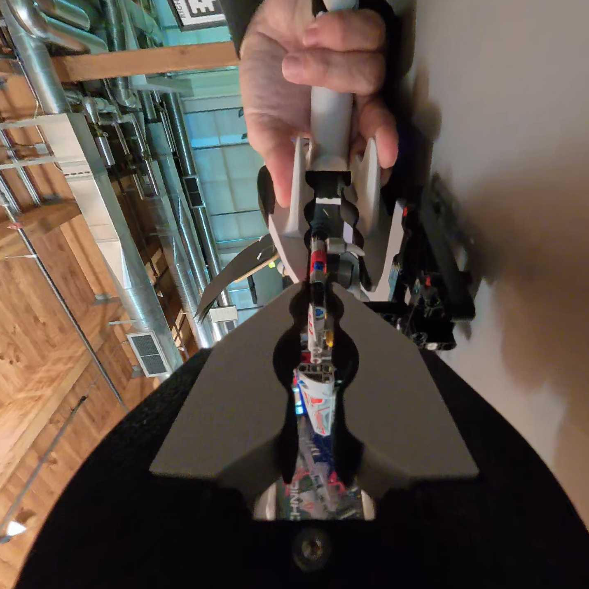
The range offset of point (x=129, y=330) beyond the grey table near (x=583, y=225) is 425 cm.
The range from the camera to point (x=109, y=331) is 421 cm.
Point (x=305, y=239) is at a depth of 19 cm.
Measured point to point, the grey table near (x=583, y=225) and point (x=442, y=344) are 8 cm apart.
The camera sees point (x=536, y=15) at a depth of 10 cm.
